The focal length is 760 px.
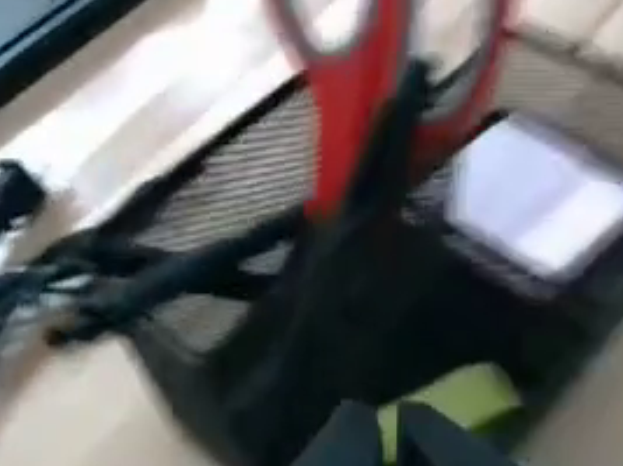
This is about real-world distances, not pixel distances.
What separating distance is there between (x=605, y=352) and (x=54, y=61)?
31.3 cm

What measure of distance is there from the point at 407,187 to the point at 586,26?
9.05 inches

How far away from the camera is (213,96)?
388mm

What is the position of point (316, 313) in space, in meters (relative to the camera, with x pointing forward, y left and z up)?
(0.214, -0.001, -0.023)

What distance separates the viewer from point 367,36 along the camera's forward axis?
0.20 m

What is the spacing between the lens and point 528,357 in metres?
0.26

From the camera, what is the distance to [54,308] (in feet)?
1.02

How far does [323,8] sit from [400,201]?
0.24 m

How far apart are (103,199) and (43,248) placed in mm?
35

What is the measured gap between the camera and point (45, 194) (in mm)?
343

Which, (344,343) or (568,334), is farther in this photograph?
(568,334)

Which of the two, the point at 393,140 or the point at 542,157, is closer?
the point at 393,140

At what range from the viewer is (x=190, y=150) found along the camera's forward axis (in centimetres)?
36.3

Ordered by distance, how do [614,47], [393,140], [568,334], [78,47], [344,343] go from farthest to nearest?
[78,47]
[614,47]
[568,334]
[344,343]
[393,140]

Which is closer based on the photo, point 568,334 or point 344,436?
point 344,436

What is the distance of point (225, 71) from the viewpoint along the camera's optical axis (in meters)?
0.40

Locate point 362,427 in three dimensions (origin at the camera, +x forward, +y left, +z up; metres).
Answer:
(0.093, -0.006, -0.024)

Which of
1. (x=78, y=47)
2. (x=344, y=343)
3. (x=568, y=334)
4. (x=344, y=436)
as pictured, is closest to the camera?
(x=344, y=436)

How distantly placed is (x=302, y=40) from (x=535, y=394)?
0.14 metres

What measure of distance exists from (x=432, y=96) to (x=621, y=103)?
0.18 m

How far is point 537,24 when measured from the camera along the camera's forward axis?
394 millimetres

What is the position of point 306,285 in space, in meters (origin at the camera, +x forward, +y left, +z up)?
(0.210, 0.001, -0.015)

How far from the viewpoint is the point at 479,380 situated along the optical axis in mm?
256
